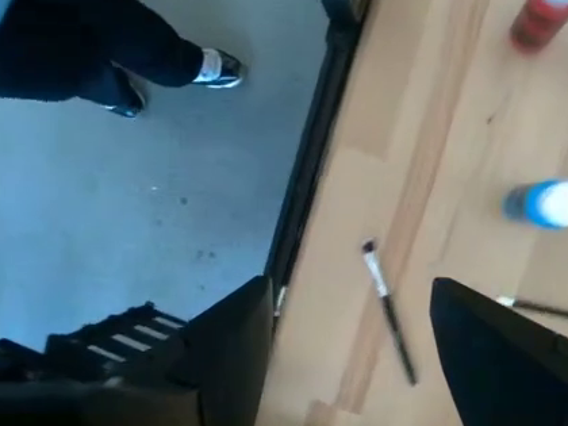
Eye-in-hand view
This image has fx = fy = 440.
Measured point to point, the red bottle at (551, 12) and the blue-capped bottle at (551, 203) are 0.132 metres apart.
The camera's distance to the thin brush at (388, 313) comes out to 0.385 metres.
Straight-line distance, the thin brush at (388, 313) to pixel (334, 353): 0.064 metres.
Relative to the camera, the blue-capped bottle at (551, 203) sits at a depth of 0.262 metres.
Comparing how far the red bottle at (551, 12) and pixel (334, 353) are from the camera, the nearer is the red bottle at (551, 12).
